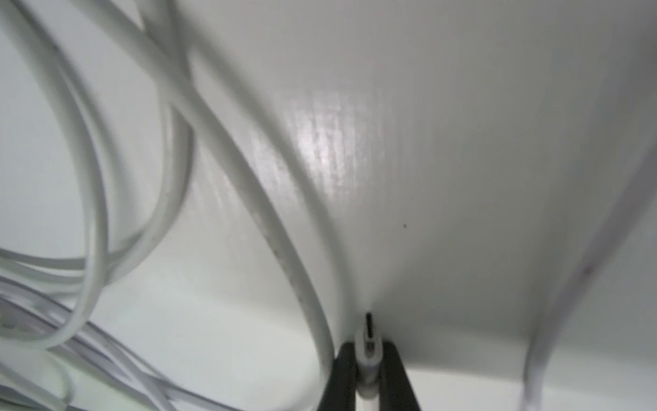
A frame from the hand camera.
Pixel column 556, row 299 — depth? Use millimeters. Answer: 67
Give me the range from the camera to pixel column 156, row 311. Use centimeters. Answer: 12.4
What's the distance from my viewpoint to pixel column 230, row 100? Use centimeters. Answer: 6.8
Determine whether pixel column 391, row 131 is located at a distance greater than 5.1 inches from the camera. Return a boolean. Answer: False
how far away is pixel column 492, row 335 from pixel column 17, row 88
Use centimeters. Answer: 13.3
